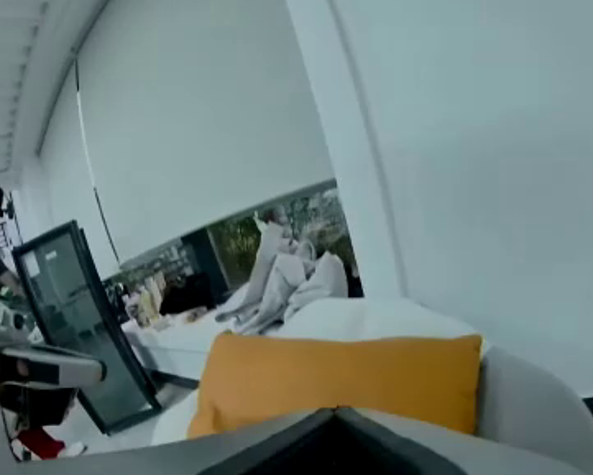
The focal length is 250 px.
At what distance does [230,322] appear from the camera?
37.09 inches

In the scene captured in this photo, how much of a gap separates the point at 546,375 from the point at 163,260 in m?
1.672

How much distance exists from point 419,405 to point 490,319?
13.79 inches

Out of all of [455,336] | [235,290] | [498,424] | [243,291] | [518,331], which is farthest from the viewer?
[235,290]

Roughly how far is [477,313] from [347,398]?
1.274 ft

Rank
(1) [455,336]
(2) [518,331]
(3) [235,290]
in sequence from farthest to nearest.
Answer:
1. (3) [235,290]
2. (2) [518,331]
3. (1) [455,336]

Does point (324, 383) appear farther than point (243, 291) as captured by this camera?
No

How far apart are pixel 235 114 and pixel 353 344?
85.7cm

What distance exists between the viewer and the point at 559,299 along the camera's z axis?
342 millimetres

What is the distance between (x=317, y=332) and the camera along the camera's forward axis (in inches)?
20.47

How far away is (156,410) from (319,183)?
135.7 cm

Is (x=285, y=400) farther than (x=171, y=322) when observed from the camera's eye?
No

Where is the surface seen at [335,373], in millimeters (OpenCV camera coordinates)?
(52, 194, 314)

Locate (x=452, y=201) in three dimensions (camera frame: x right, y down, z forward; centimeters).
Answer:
(31.0, -8.4, 44.2)

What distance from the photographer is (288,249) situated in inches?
29.45

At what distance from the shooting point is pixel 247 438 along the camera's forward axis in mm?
61

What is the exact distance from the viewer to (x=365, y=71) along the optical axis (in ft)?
1.560

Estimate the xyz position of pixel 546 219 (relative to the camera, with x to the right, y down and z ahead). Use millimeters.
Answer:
(482, -60, 343)

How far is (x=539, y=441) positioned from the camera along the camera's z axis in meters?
0.145

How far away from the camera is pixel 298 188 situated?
82.8 cm

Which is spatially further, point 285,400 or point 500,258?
point 500,258

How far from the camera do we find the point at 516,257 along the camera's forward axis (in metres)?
0.387

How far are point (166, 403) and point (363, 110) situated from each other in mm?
1601
